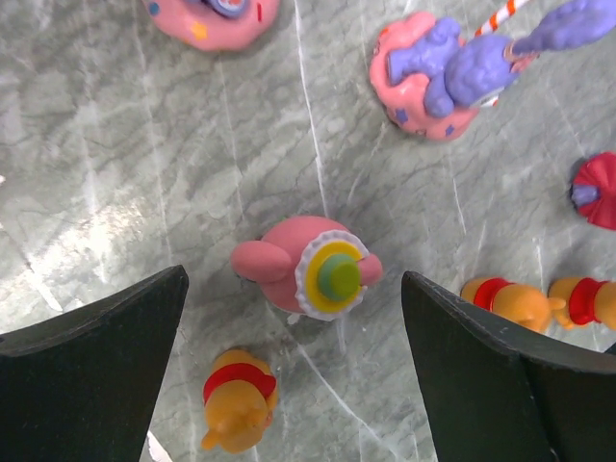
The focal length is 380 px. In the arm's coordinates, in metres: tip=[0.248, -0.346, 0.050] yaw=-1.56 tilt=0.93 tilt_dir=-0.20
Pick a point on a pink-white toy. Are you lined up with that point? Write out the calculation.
Pink-white toy: pixel (313, 269)
Where the gripper would land if lowered straight down: (291, 278)
Gap right in the image ≈ 0.002 m
Gap up in the image ≈ 0.005 m
Image right, in the arm's axes = (cos(yaw), sin(yaw)) = (cos(-1.56), sin(-1.56)) = (0.011, -1.000)
Image up, in the arm's axes = (-sin(yaw), cos(yaw)) = (1.000, 0.011)
Move = gap right × image right + gap up × image up = 0.002 × (0.011, -1.000) + 0.005 × (1.000, 0.011) = (0.005, -0.002) m
Target = tip + move = (0.248, -0.346) + (0.005, -0.002) = (0.253, -0.348) m
Distance to move = √(0.005² + (-0.002)²) = 0.005 m
Lined up (within 0.02 m)? 0.005 < 0.02, so yes
